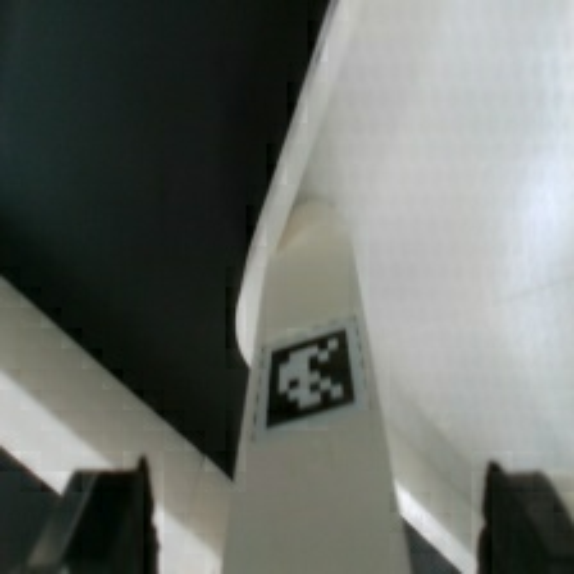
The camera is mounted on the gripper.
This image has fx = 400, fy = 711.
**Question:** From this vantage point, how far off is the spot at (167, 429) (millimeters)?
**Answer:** Close to 203 mm.

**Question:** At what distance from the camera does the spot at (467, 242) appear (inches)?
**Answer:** Roughly 6.9 in.

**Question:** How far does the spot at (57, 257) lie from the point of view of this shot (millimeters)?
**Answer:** 187 mm from the camera.

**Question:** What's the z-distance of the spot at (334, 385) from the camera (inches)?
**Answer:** 3.6 in or so.

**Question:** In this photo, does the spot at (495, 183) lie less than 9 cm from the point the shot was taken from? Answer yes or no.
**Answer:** no

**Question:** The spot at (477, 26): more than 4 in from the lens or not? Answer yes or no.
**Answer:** yes

